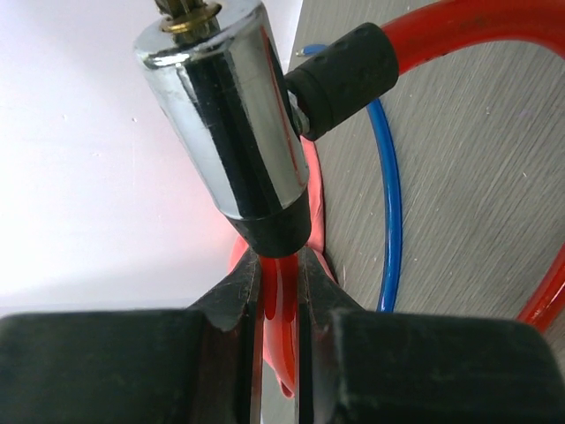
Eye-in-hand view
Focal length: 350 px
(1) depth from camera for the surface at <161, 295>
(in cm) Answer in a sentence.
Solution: Along the camera's viewing axis, the surface at <161, 295> is 81.2 centimeters out.
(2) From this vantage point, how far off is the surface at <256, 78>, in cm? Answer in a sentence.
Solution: The distance between the lens and the surface at <256, 78> is 6.2 centimeters.
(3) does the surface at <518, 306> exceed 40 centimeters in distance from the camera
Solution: Nope.
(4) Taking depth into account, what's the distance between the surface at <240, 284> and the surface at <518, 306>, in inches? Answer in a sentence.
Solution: The Euclidean distance from the surface at <240, 284> to the surface at <518, 306> measures 6.8 inches.
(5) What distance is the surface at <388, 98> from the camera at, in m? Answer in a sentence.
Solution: Along the camera's viewing axis, the surface at <388, 98> is 0.303 meters out.
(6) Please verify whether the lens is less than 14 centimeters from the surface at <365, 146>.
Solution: Nope.
